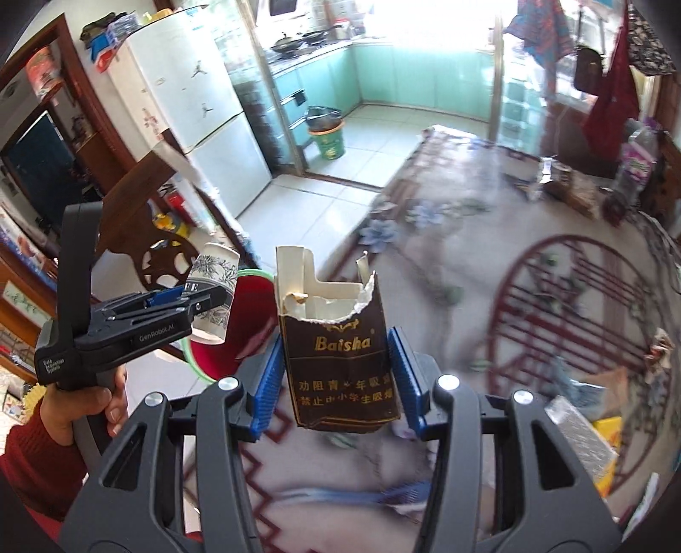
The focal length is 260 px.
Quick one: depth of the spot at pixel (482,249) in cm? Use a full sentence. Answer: The spot at pixel (482,249) is at a depth of 34.4 centimetres.
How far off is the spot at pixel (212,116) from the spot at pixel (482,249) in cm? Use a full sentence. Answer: The 3D distance between the spot at pixel (482,249) and the spot at pixel (212,116) comes to 157.4 centimetres.
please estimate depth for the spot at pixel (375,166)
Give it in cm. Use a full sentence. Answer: From the viewpoint of this photo, the spot at pixel (375,166) is 174.2 centimetres away.
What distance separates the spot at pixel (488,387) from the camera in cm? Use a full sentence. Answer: Looking through the camera, the spot at pixel (488,387) is about 24.0 centimetres away.
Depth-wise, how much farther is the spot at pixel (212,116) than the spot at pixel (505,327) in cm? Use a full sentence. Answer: How much farther the spot at pixel (212,116) is than the spot at pixel (505,327) from the camera: 96.3 centimetres.
